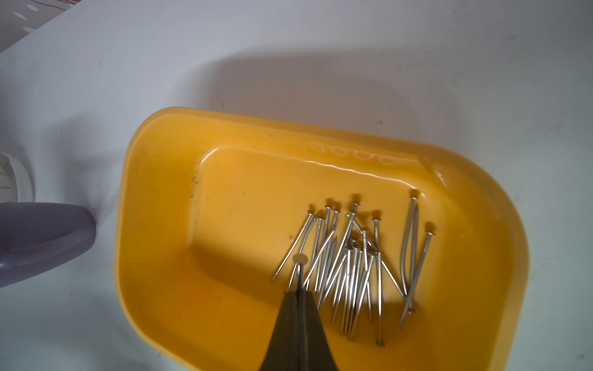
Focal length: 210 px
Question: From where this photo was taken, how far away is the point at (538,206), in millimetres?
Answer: 135

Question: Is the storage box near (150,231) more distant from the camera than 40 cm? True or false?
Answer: False.

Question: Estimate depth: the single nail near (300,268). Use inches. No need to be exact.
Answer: 7

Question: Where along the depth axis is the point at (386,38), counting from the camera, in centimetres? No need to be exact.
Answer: 16

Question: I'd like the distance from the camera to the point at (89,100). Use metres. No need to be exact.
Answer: 0.26

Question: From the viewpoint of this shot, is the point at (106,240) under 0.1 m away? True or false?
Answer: False.

